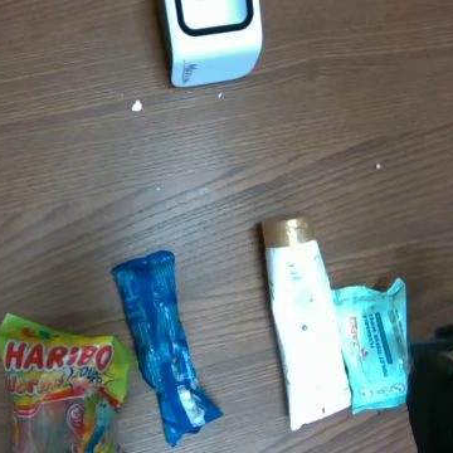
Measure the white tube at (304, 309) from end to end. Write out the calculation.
Actual size ≈ 21.0 cm
Edge pixels: (289, 218), (322, 418)
Size in the image = √((322 - 289)² + (418 - 218)²) = 203 px
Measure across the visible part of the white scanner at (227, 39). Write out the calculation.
Actual size ≈ 8.9 cm
Edge pixels: (169, 43), (262, 37)
Size in the image = √((262 - 169)² + (43 - 37)²) = 93 px
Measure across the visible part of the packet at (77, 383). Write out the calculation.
Actual size ≈ 10.4 cm
Edge pixels: (8, 383), (127, 383)
Size in the image = 127 - 8 = 119 px
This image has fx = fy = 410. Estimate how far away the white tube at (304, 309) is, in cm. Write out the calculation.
Distance from the camera = focal length · actual size / size in the image = 410 · 21.0 / 203 = 42.4 cm
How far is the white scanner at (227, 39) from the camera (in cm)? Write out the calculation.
Distance from the camera = focal length · actual size / size in the image = 410 · 8.9 / 93 = 39.2 cm
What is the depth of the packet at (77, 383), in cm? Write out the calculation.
Distance from the camera = focal length · actual size / size in the image = 410 · 10.4 / 119 = 35.8 cm
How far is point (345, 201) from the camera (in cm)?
45.0
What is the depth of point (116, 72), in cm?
42.6
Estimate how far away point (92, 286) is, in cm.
40.7
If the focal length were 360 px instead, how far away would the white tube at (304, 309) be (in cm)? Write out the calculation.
Distance from the camera = focal length · actual size / size in the image = 360 · 21.0 / 203 = 37.2 cm
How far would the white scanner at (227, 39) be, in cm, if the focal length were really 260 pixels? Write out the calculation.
Distance from the camera = focal length · actual size / size in the image = 260 · 8.9 / 93 = 24.9 cm
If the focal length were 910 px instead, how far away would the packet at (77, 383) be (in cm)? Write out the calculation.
Distance from the camera = focal length · actual size / size in the image = 910 · 10.4 / 119 = 79.5 cm
